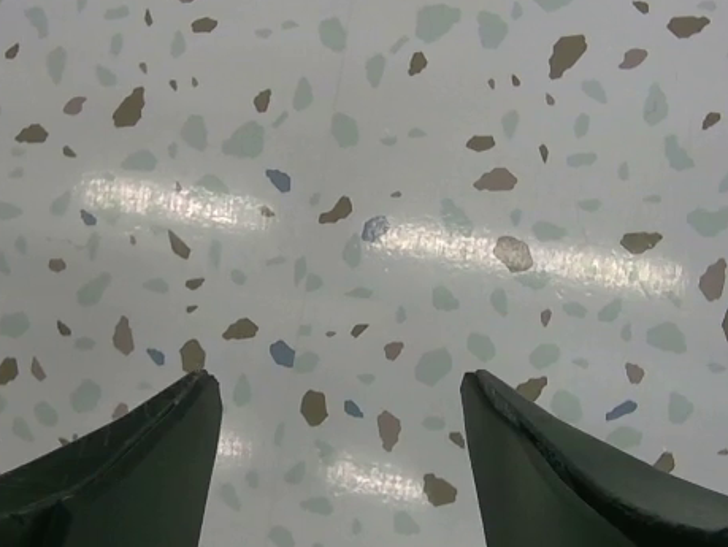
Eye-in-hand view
In camera coordinates, pixel 0,233 has a depth of 34.4 cm.
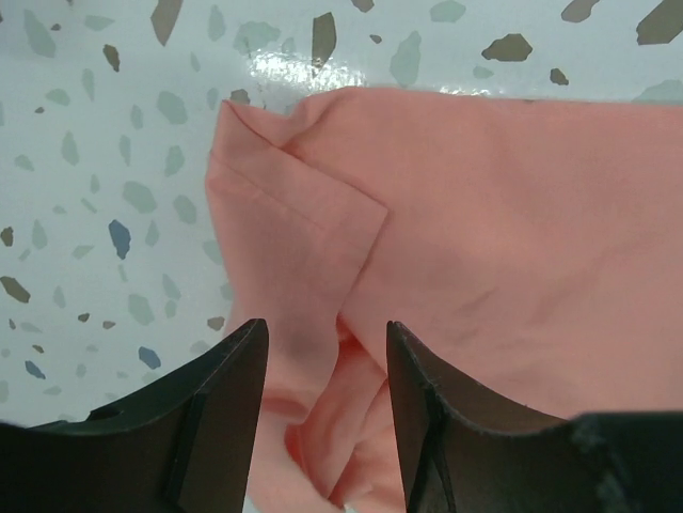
In camera coordinates, pixel 440,342 has a depth of 21.2 cm.
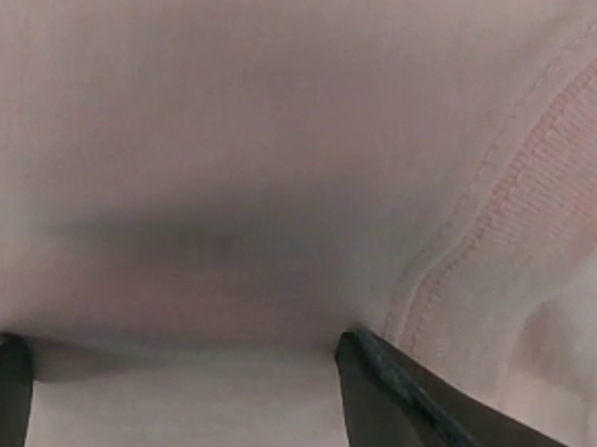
In camera coordinates, pixel 62,374 has a depth of 15.0 cm.
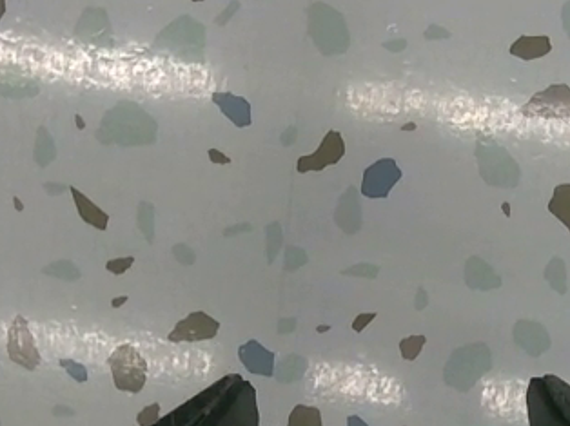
In camera coordinates, pixel 133,20 has a depth of 26.6 cm.
